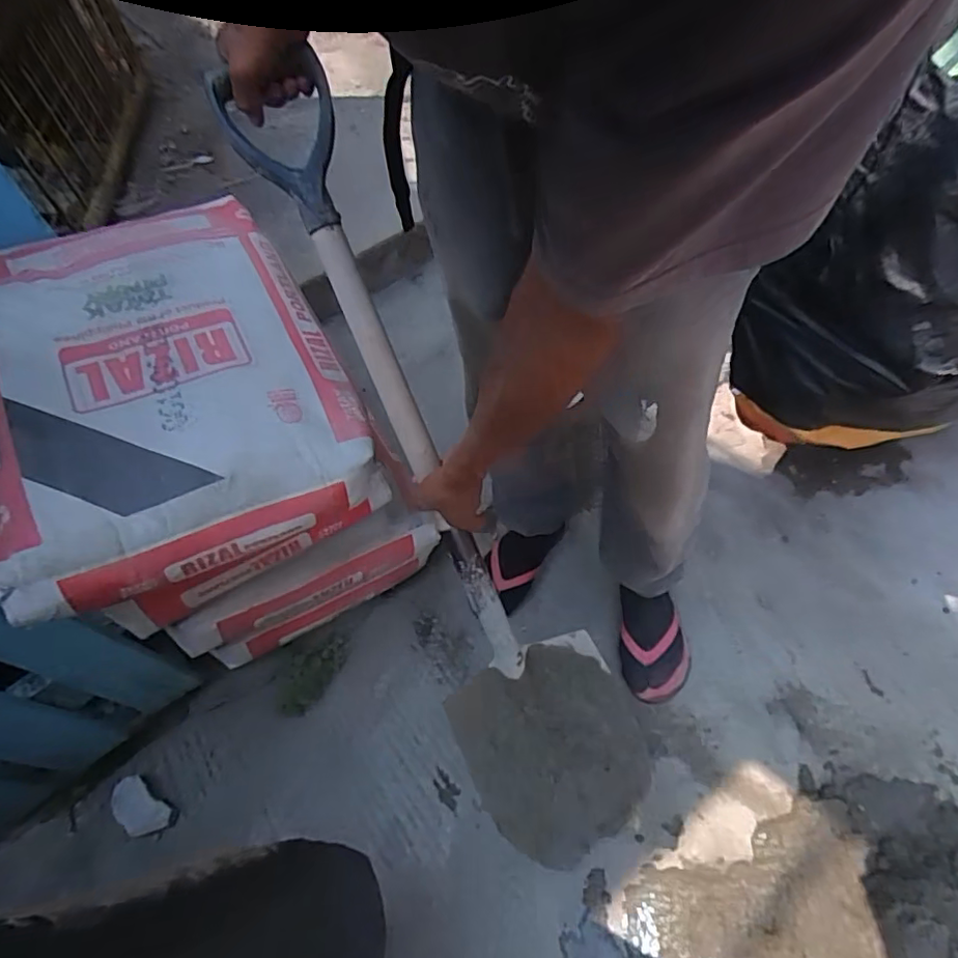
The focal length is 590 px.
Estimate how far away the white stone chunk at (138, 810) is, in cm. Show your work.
Endpoints: (115, 784), (162, 830)
Physical span ≈ 10.8 cm
Apparent span = √((162 - 115)² + (830 - 784)²) = 66 px
Depth = focal length · physical span / apparent span = 590 · 10.8 / 66 = 96.5 cm
